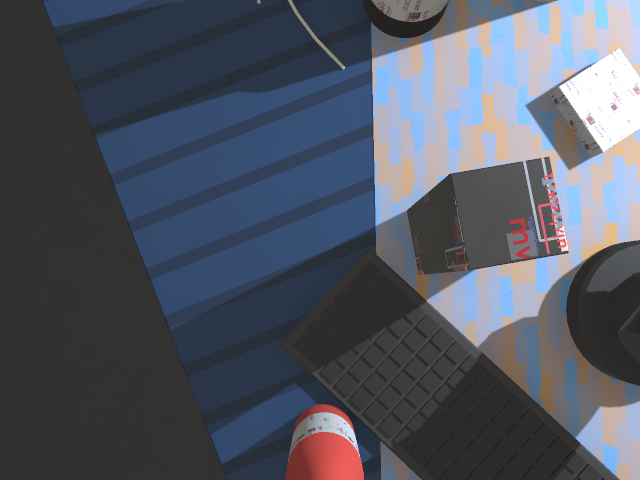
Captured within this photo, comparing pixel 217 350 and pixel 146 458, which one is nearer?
pixel 217 350

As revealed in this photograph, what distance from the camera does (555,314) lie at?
2.021 feet

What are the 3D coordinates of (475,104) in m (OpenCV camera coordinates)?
(0.159, -0.139, 0.631)

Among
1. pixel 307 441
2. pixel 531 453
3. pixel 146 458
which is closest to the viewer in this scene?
pixel 307 441

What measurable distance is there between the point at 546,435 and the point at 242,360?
30.3cm

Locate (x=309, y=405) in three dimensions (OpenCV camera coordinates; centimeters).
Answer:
(-1.0, 16.4, 61.1)

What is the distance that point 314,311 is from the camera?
603 millimetres

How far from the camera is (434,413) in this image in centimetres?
59.3

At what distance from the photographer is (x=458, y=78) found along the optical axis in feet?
2.077

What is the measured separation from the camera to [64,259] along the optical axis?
1.237 meters

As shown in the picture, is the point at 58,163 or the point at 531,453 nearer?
the point at 531,453

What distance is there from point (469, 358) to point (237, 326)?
9.04 inches

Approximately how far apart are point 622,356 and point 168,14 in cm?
56.1

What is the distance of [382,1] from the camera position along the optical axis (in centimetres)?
57.8

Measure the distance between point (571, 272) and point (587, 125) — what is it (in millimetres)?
146

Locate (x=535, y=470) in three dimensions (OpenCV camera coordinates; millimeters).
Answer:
(206, 220, 589)

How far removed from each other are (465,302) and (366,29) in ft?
0.975

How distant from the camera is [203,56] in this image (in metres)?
0.636

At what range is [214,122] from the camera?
0.631 metres

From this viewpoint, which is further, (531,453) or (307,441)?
(531,453)

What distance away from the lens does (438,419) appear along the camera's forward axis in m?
0.595

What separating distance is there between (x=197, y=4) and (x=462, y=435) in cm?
50.8

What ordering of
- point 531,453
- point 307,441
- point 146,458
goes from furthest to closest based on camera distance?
1. point 146,458
2. point 531,453
3. point 307,441
